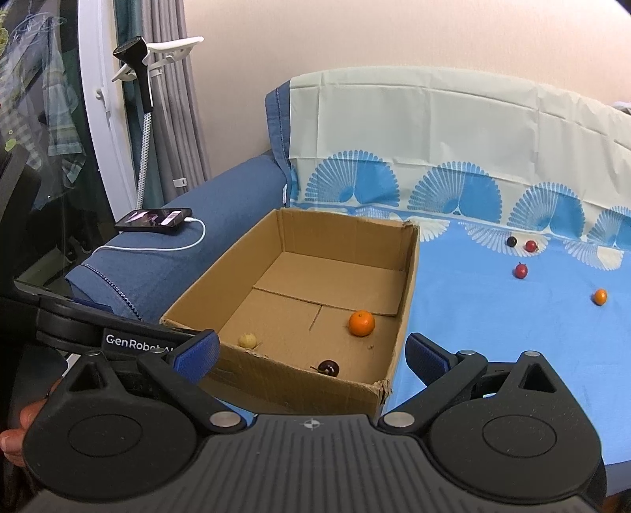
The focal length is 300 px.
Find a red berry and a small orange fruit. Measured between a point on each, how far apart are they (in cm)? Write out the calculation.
Red berry: pixel (520, 271), depth: about 52.5 cm
Small orange fruit: pixel (362, 321), depth: about 42.0 cm
Difference across the image: about 38.3 cm
Depth difference = 52.5 - 42.0 = 10.5 cm
Total distance = sqrt(difference across the image^2 + depth difference^2) = sqrt(38.3^2 + 10.5^2) = 39.7 cm
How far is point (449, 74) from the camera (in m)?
0.607
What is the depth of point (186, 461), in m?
0.042
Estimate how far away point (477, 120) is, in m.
0.627
